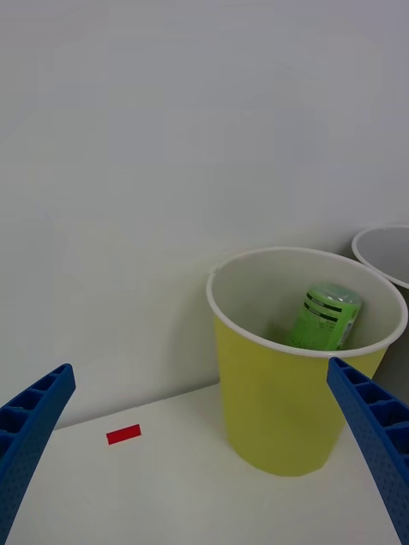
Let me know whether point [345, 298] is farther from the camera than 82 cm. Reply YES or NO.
NO
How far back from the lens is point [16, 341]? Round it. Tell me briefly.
Estimated at 41 cm.
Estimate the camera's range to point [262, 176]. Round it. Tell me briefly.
42 cm from the camera.
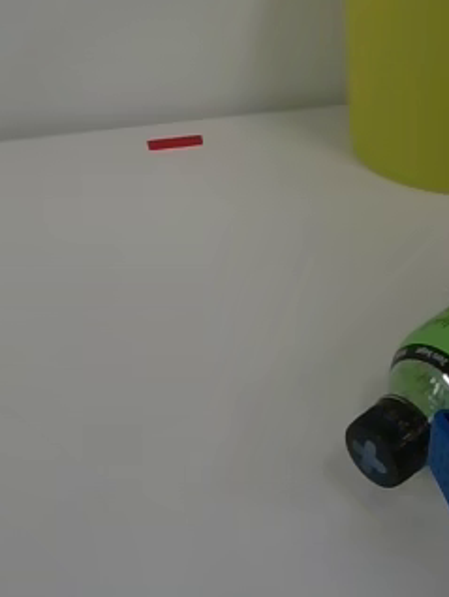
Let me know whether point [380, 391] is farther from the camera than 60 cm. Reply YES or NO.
NO
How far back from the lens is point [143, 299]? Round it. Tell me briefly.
Estimated at 44 cm.
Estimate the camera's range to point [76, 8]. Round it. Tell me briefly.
57 cm from the camera.
